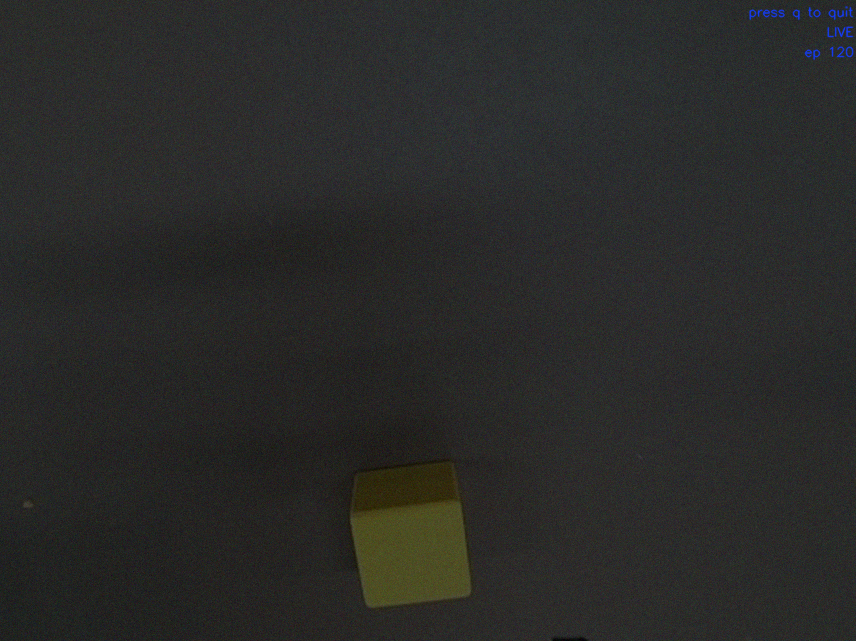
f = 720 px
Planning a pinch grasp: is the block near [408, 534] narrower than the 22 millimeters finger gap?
no
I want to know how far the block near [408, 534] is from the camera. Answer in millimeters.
319 millimeters
